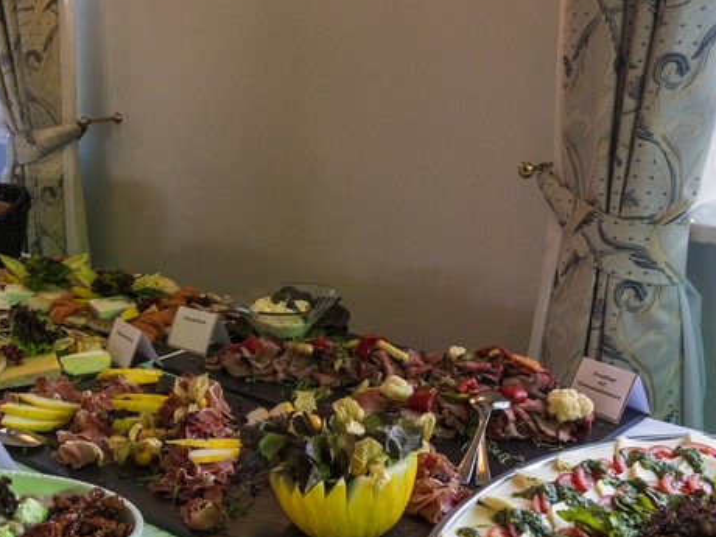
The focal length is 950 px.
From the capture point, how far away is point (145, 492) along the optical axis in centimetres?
103

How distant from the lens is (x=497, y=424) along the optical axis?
1.19 meters

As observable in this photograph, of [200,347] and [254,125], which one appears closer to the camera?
[200,347]

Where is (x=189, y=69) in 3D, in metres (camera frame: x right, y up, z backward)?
(-0.38, 0.45, -2.13)

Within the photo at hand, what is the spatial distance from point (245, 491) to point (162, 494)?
9 cm

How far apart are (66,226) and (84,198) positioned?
140 millimetres

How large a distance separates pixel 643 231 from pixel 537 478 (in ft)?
1.77

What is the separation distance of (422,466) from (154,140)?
1430mm

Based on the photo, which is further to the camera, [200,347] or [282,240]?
[282,240]

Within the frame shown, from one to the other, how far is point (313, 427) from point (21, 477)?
1.04 ft

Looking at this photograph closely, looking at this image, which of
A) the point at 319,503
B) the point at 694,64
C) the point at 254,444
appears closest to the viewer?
the point at 319,503

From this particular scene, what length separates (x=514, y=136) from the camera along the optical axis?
1676mm

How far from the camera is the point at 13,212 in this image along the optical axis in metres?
1.96

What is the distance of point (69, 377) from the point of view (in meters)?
1.36

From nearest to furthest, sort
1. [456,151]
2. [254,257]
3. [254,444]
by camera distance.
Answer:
[254,444] → [456,151] → [254,257]

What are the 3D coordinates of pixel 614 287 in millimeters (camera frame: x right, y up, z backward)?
(375, -30, -1464)

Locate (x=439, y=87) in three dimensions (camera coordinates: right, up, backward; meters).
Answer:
(0.14, 0.32, -1.75)

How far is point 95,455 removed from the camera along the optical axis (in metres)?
1.08

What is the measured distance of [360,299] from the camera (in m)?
1.94

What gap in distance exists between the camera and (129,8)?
2215 millimetres

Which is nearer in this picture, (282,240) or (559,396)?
(559,396)

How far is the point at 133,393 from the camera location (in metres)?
1.24

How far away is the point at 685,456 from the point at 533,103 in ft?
2.47
